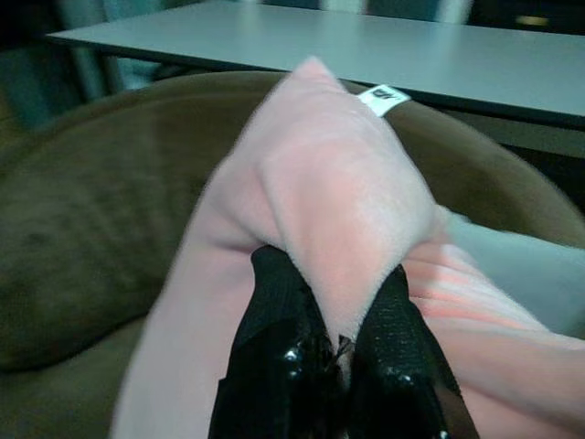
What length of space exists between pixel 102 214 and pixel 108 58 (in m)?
0.49

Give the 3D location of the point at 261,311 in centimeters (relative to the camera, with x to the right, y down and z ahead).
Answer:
(-0.6, 1.6, 6.3)

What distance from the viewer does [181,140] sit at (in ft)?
1.81

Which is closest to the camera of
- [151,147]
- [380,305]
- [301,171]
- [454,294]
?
[380,305]

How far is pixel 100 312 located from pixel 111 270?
7.3cm

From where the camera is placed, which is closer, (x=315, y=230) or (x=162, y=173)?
(x=315, y=230)

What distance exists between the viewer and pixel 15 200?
1.575 feet

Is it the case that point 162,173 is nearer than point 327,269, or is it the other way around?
point 327,269

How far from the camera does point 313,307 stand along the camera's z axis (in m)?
0.06

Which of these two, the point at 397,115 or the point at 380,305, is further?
the point at 397,115

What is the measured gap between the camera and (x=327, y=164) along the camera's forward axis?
0.255 feet

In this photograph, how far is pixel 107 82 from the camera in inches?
33.97

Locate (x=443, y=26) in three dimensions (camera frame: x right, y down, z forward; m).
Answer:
(0.393, -0.506, 0.977)

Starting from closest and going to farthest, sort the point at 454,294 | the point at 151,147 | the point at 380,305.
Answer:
the point at 380,305 → the point at 454,294 → the point at 151,147

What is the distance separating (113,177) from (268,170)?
0.52m

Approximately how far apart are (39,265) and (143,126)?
0.24 meters

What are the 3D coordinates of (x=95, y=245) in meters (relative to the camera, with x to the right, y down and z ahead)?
(-0.292, 0.041, 0.538)

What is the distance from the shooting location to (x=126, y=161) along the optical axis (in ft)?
1.77

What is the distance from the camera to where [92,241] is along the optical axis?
0.54 metres

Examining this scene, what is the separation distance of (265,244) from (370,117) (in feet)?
0.18

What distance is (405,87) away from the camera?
1.934ft

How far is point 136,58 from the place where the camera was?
2.454ft

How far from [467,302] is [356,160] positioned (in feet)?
0.21
